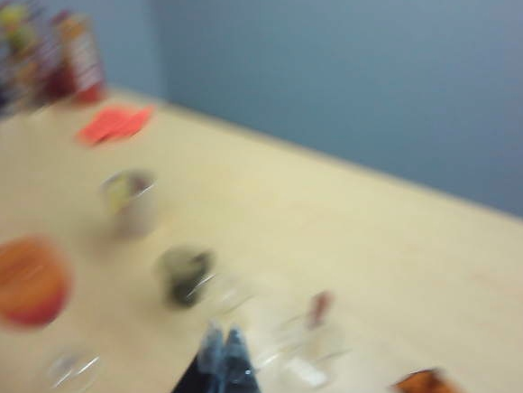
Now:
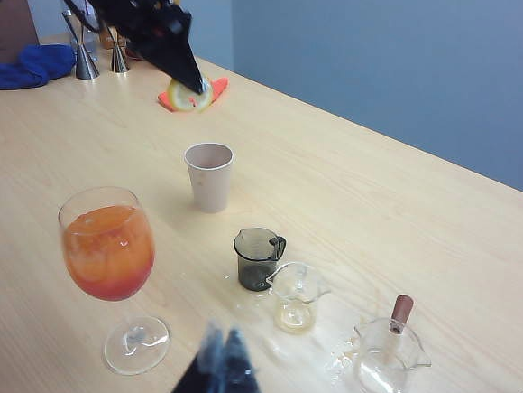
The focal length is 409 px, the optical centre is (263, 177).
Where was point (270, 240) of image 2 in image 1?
[197, 257]
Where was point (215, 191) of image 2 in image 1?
[139, 216]
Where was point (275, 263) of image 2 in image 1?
[203, 278]
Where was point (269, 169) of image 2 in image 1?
[194, 191]
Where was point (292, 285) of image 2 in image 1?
[220, 296]
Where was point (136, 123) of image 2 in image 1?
[55, 160]
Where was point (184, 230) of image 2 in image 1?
[109, 259]
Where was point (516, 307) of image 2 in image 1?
[423, 288]
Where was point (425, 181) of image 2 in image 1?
[339, 187]
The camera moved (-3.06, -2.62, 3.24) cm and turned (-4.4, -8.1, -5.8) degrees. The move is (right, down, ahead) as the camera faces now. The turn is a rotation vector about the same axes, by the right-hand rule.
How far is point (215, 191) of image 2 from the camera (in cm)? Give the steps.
Match in image 1: (139, 216)
Lens distortion: small
Corrected for the turn = (139, 216) rotated by (4.4, 8.1, 5.8) degrees = (199, 174)
Shift in y = 174 - 191 = -17 px
Pixels from centre = 174 - 177 = -3 px
Depth = (focal length * move down - pixels from centre * move ahead) / shift = (409 * (-2.62) - (-3) * 3.24) / (-17) = (-1071.58 - (-9.72)) / (-17) = -1061.86 / (-17) = 62.5 cm
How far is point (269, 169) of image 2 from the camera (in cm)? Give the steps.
Match in image 1: (194, 191)
Lens distortion: small
Corrected for the turn = (194, 191) rotated by (4.4, 8.1, 5.8) degrees = (253, 156)
Shift in x = 253 - 269 = -16 px
Pixels from centre = 253 - 263 = -10 px
Depth = (focal length * move right - pixels from centre * move ahead) / shift = (409 * (-3.06) - (-10) * 3.24) / (-16) = (-1251.54 - (-32.4)) / (-16) = -1219.14 / (-16) = 76.2 cm
